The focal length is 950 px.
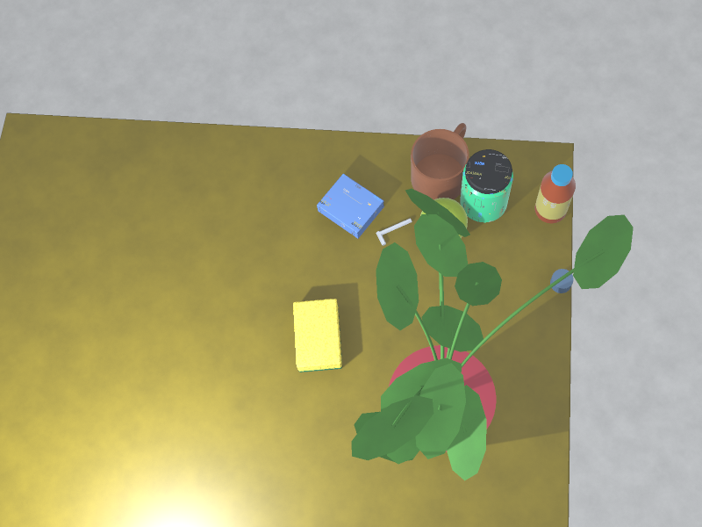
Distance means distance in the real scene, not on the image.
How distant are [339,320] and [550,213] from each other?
36.9 cm

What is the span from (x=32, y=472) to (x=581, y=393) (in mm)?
1228

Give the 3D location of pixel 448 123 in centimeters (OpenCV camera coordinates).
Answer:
(24.8, -35.4, 240.8)

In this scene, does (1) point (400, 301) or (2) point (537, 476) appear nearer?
(1) point (400, 301)

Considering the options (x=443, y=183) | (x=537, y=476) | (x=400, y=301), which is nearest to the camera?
(x=400, y=301)

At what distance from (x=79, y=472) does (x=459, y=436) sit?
0.636 meters

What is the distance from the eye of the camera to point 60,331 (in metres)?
1.501

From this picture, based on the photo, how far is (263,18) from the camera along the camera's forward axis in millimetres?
2555

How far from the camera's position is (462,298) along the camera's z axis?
1062 mm

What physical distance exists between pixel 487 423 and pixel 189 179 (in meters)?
0.652

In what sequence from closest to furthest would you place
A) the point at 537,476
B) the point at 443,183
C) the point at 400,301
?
1. the point at 400,301
2. the point at 537,476
3. the point at 443,183

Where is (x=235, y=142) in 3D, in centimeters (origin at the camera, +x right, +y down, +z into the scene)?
(-19.4, -20.3, 160.2)

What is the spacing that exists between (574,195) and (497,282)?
132.8 cm

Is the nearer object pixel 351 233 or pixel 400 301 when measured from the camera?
pixel 400 301

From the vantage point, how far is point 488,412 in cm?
128.1

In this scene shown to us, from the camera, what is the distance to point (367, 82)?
97.07 inches

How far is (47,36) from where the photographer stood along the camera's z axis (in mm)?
2578

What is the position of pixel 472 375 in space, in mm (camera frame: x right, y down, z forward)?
(166, 153, 1300)

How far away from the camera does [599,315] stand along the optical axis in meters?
2.204

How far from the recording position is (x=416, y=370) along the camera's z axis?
1.069 metres

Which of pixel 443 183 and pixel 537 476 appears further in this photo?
pixel 443 183

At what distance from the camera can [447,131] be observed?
149.1cm

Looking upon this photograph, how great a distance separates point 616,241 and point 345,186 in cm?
54.9
